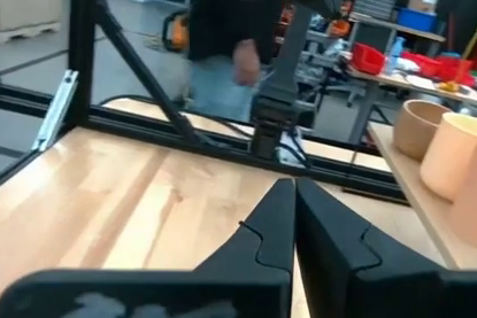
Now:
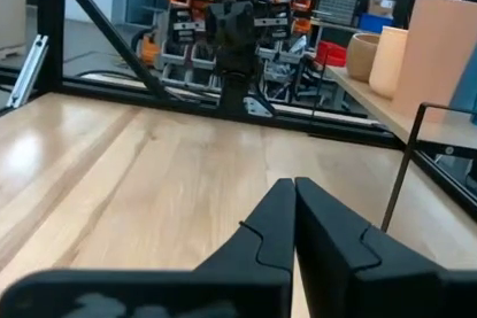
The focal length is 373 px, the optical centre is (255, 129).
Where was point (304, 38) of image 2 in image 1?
[339, 41]
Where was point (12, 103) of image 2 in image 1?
[38, 146]
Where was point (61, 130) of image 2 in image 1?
[86, 185]
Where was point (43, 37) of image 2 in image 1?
[73, 72]
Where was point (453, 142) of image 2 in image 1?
out of view
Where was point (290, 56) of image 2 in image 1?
[324, 60]
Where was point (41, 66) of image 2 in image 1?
[70, 102]
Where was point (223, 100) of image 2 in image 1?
[255, 147]
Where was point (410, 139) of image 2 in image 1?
hidden
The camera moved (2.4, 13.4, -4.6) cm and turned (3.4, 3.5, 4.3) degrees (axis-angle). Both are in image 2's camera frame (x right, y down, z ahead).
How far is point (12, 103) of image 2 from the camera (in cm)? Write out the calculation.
In image 1: (38, 146)
Lens distortion: small
Corrected for the turn = (38, 146) rotated by (-3.4, -3.5, -4.3) degrees = (8, 187)
Shift in y = 187 - 103 = 84 px
Pixels from centre = 187 - 129 = 58 px
Depth = (focal length * move down - pixels from centre * move ahead) / shift = (373 * 13.4 - 58 * (-4.6)) / 84 = (4998.2 - (-266.8)) / 84 = 5265 / 84 = 62.7 cm
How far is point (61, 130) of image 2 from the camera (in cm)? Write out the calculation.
In image 1: (86, 185)
Lens distortion: small
Corrected for the turn = (86, 185) rotated by (-3.4, -3.5, -4.3) degrees = (61, 224)
Shift in y = 224 - 130 = 94 px
Pixels from centre = 224 - 129 = 95 px
Depth = (focal length * move down - pixels from centre * move ahead) / shift = (373 * 13.4 - 95 * (-4.6)) / 94 = (4998.2 - (-437)) / 94 = 5435.2 / 94 = 57.8 cm
